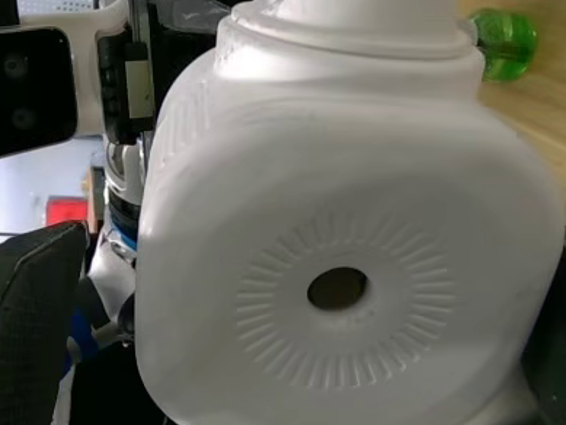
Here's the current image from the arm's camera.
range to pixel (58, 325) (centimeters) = 8
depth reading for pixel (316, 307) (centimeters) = 9
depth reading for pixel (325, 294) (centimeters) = 9
